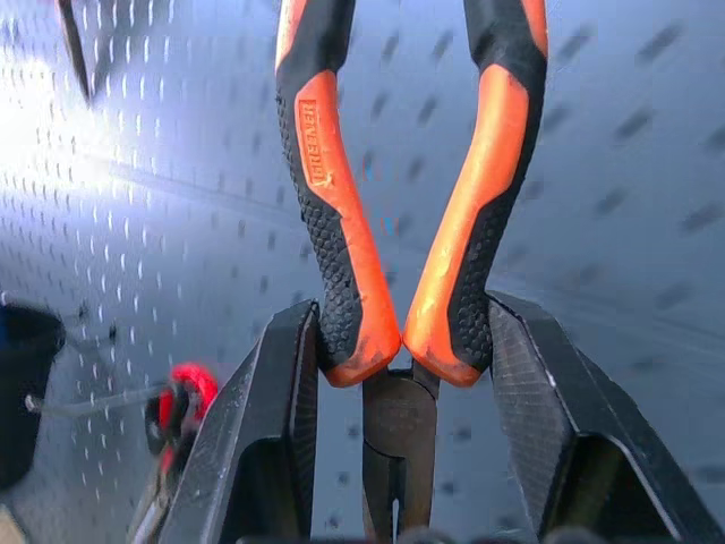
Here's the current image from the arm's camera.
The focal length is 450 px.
What distance separates the point at (135, 366) from the camera? Measure in m.
Answer:
around 0.283 m
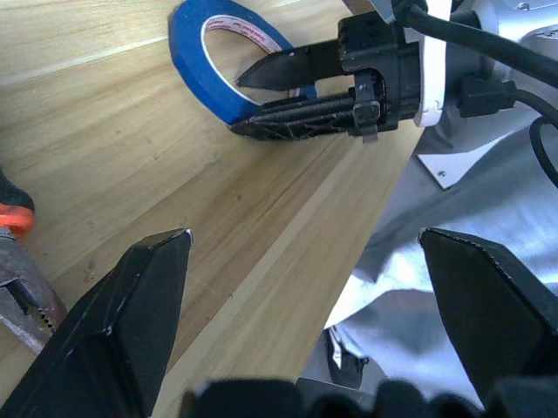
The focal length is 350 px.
What distance separates the point at (259, 360) from the camera? Measure in m.
Answer:
around 0.163 m
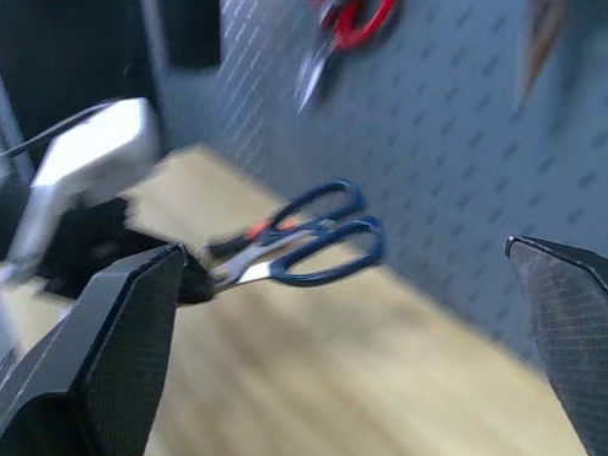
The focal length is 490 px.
What distance separates the point at (251, 365) from the camera? Measure in m.
Answer:
around 0.361 m
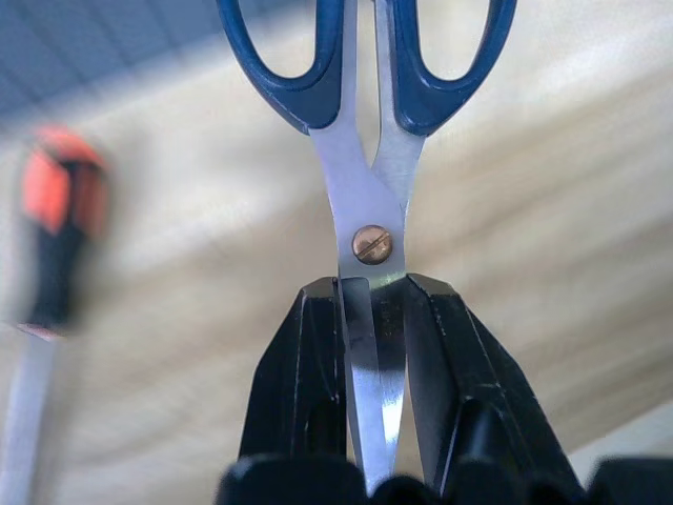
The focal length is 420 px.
What distance separates the point at (487, 281) from the camera? Measure in m.
Answer:
around 0.180 m
